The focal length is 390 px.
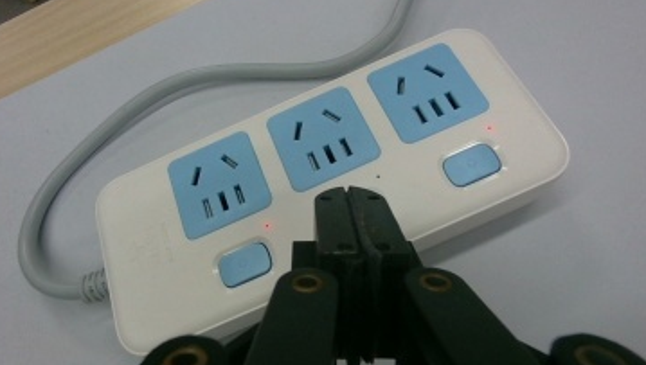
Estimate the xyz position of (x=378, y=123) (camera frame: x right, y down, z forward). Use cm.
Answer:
(2.0, -2.2, 14.4)

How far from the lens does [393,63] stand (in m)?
0.152

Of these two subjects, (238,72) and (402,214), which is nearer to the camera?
(402,214)

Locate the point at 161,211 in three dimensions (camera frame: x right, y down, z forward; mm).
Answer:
(-60, 11, 144)

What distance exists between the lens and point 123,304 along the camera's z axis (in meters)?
0.133

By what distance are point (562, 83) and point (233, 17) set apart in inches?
6.60

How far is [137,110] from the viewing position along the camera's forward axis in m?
0.195

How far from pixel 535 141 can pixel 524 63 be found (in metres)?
0.064

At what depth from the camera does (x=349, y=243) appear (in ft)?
0.263

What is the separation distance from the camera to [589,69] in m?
0.173

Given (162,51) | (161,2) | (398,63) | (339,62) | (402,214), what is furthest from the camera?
(161,2)

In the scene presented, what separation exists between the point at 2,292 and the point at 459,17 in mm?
251

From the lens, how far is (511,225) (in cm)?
15.2

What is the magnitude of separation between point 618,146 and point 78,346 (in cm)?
23.6

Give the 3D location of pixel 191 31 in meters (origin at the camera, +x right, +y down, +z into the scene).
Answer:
(-0.073, -0.084, 0.217)

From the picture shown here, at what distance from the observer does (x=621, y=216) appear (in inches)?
5.84

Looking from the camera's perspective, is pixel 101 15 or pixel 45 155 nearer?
pixel 45 155

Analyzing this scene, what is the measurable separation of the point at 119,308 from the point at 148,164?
2.15 inches

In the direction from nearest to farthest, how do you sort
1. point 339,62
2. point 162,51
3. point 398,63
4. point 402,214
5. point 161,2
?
point 402,214
point 398,63
point 339,62
point 162,51
point 161,2

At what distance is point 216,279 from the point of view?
0.430 ft

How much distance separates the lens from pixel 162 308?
13.0cm

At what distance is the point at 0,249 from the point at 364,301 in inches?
7.63
